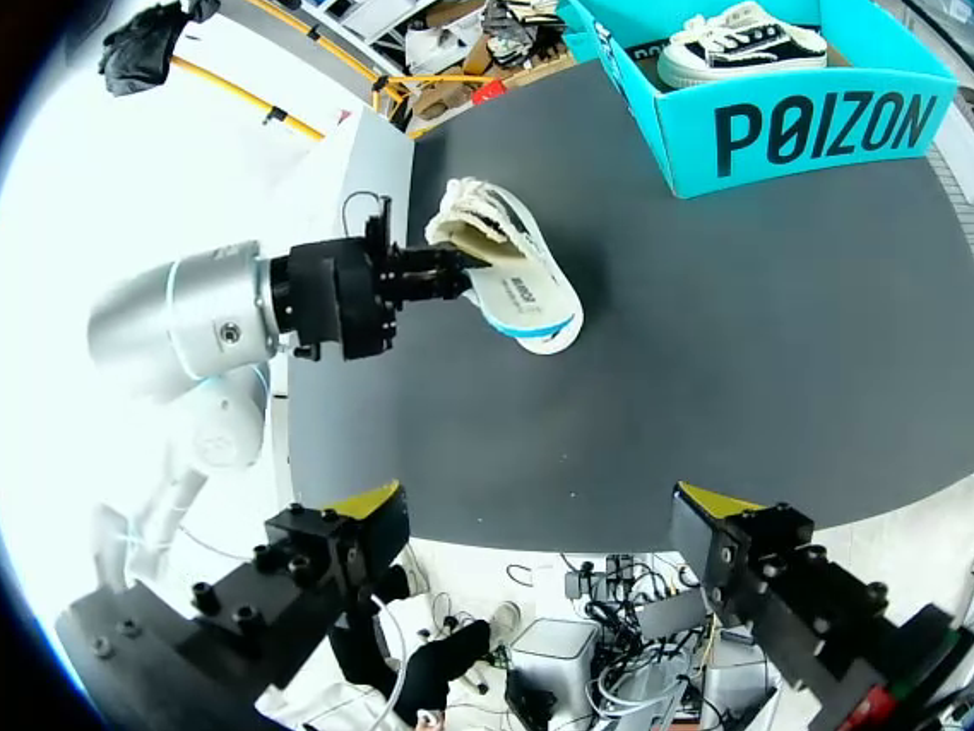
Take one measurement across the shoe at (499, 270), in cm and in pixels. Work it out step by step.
True size ≈ 8.4 cm
Edges: (468, 292), (544, 239)
Apparent size = sqrt((544 - 468)^2 + (292 - 239)^2) = 93 px
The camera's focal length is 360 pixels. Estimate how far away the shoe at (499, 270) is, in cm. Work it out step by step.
Distance from the camera = focal length * true size / apparent size = 360 * 8.4 / 93 = 32.5 cm
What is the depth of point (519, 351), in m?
0.40
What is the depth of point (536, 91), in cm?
45.1
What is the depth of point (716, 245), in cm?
32.1
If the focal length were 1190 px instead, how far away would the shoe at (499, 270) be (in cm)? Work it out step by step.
Distance from the camera = focal length * true size / apparent size = 1190 * 8.4 / 93 = 107.5 cm
